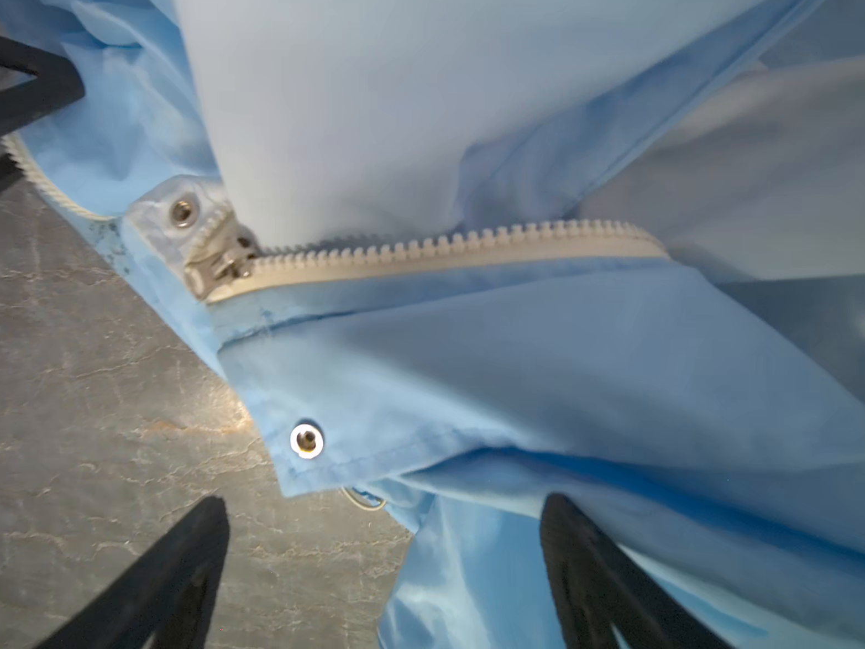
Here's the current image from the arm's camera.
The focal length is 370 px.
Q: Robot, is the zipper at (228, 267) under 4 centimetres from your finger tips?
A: nope
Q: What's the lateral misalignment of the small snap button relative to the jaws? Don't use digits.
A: left by two centimetres
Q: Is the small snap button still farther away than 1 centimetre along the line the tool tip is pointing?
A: yep
